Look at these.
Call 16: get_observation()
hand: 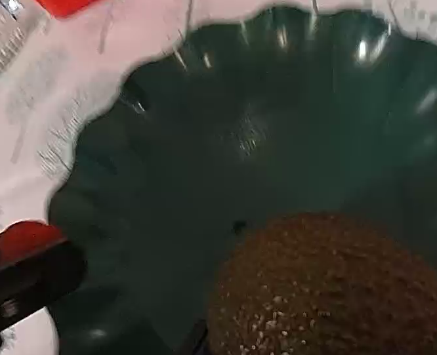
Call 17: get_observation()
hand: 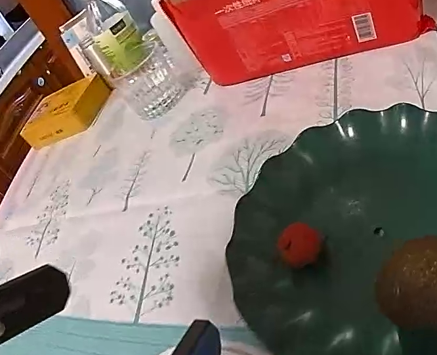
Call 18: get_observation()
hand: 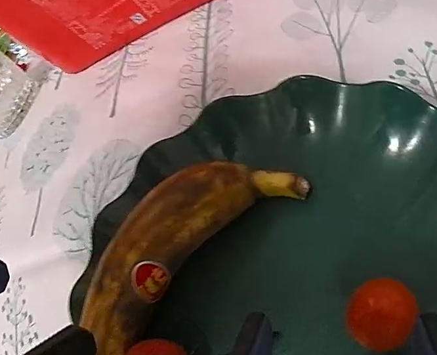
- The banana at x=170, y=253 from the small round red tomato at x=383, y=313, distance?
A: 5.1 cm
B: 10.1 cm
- B
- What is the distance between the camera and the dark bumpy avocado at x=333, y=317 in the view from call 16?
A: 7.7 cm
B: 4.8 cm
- A
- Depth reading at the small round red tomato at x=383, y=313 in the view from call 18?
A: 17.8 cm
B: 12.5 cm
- B
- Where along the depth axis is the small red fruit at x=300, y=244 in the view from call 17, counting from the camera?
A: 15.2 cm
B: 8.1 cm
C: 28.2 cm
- C
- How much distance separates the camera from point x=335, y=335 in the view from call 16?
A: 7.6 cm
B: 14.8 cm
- A
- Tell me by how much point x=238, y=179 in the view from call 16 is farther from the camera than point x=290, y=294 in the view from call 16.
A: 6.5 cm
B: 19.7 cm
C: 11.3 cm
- C
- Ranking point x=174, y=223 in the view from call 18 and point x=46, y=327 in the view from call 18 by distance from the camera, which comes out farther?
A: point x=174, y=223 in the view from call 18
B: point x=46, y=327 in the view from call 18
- B
